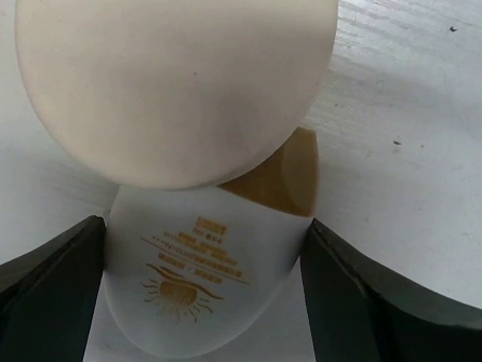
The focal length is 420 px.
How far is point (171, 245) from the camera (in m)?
0.124
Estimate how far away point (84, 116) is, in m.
0.114
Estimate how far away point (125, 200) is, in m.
0.129
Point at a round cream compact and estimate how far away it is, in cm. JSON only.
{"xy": [176, 34], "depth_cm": 10.7}
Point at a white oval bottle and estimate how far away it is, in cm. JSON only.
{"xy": [201, 258], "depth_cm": 12.4}
